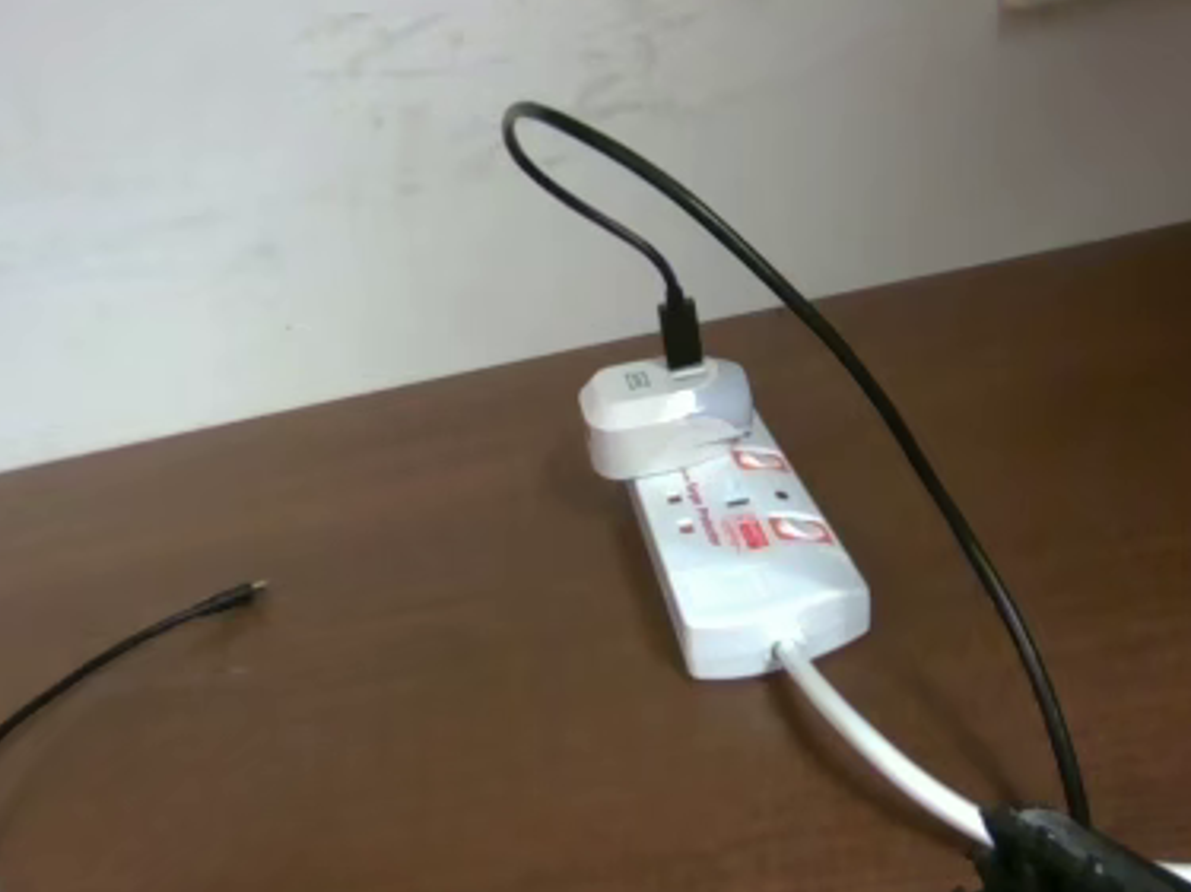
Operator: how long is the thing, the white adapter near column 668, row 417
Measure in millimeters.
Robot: about 69 mm
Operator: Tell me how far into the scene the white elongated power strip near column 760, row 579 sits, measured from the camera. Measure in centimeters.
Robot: about 35.4 cm
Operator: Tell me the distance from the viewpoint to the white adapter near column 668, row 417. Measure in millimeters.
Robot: about 417 mm
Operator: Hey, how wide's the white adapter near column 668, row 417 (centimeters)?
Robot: about 4.6 cm
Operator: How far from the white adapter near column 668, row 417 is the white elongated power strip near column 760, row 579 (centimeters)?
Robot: about 8.9 cm
